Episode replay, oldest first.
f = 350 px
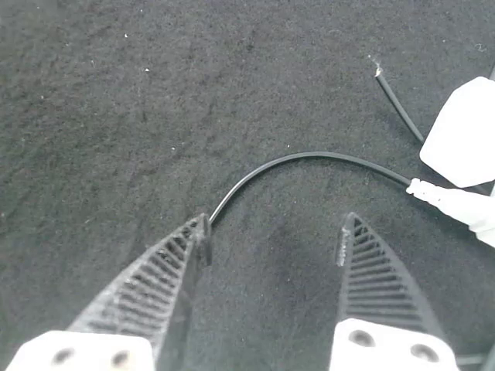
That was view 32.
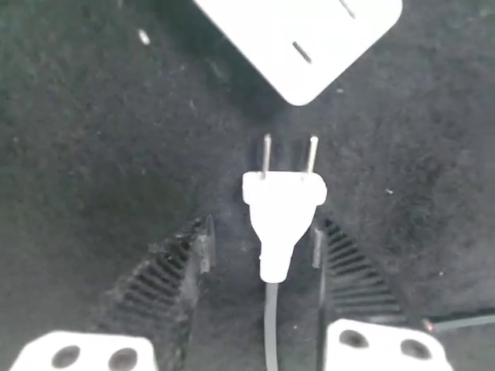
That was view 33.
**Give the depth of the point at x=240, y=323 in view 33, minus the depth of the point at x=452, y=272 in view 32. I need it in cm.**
-3.9 cm

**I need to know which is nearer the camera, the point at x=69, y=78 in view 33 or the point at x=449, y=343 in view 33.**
the point at x=69, y=78 in view 33

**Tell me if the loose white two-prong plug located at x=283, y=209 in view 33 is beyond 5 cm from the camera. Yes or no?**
yes

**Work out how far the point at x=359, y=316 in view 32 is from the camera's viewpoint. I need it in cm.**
8.7 cm

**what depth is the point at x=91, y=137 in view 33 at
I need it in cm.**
10.1 cm

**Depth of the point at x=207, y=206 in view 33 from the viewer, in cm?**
11.0 cm

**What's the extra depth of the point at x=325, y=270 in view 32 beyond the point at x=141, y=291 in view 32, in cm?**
7.6 cm

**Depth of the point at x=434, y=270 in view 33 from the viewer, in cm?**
12.1 cm

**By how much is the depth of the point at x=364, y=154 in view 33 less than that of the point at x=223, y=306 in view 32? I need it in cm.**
6.0 cm

